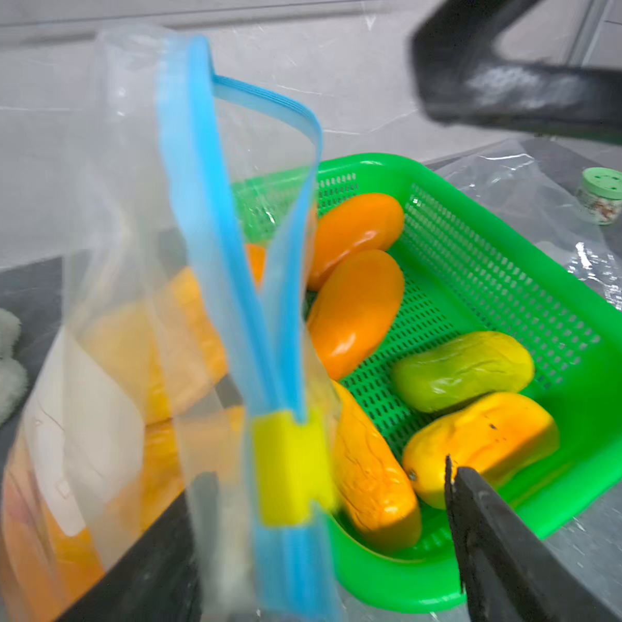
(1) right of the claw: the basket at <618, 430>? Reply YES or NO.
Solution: YES
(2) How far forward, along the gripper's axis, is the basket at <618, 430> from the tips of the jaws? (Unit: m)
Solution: 0.095 m
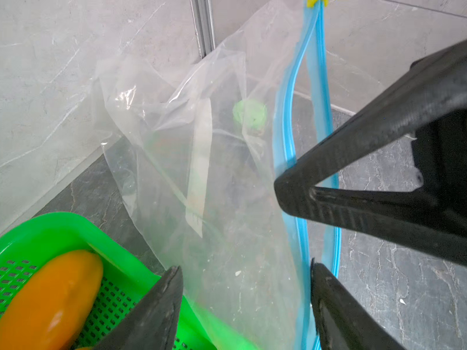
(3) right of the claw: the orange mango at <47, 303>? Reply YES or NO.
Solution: NO
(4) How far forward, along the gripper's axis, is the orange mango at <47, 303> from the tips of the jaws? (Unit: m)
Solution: 0.061 m
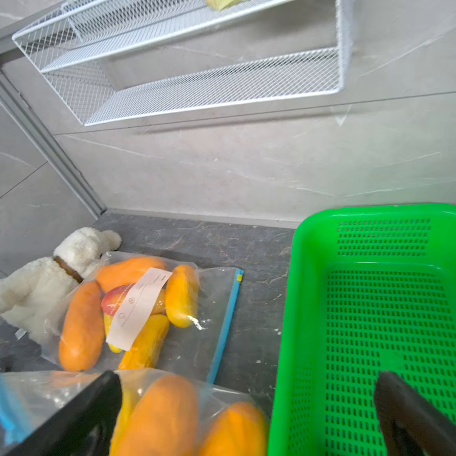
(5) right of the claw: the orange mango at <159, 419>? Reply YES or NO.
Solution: NO
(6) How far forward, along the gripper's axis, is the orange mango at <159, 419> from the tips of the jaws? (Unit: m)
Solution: 0.082 m
